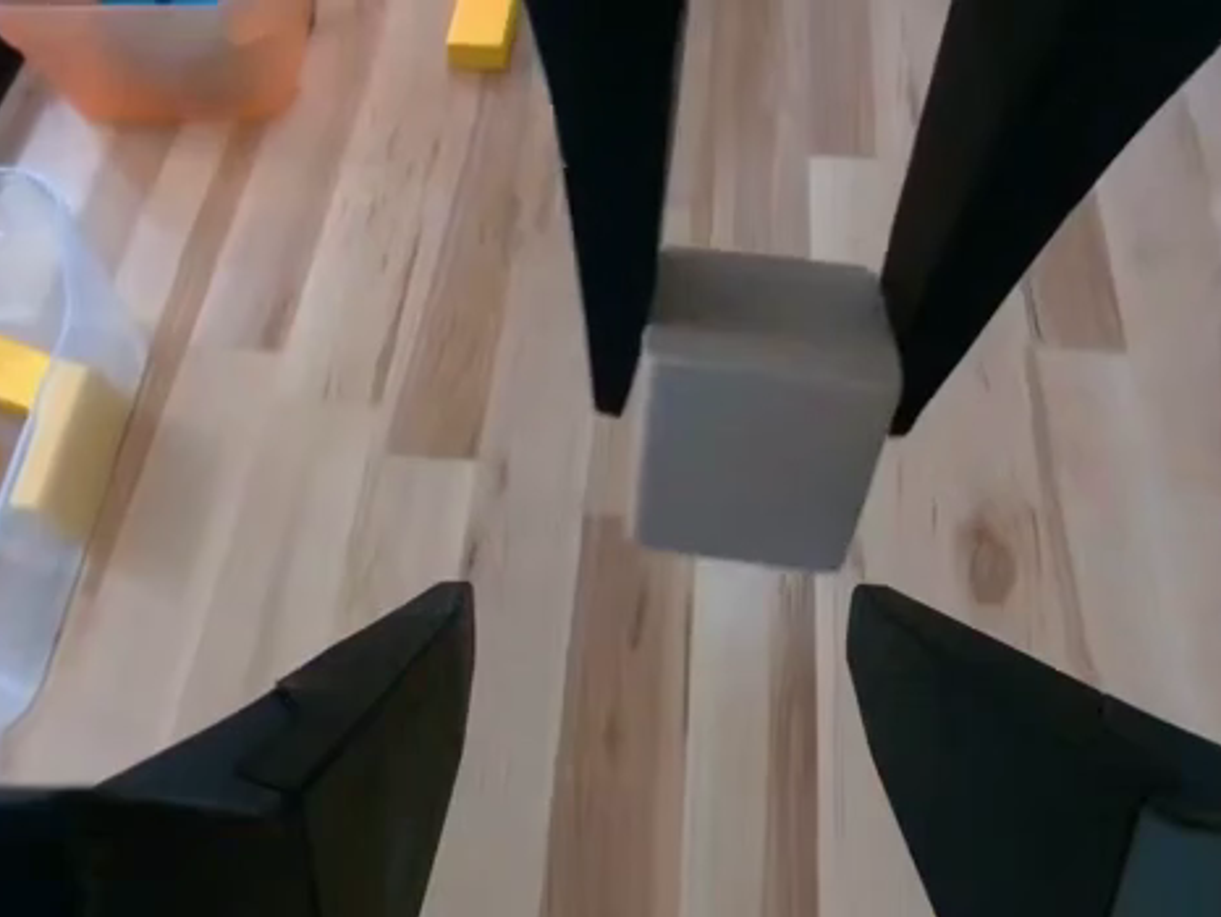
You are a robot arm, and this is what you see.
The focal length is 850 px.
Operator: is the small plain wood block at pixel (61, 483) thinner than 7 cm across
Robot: Yes.
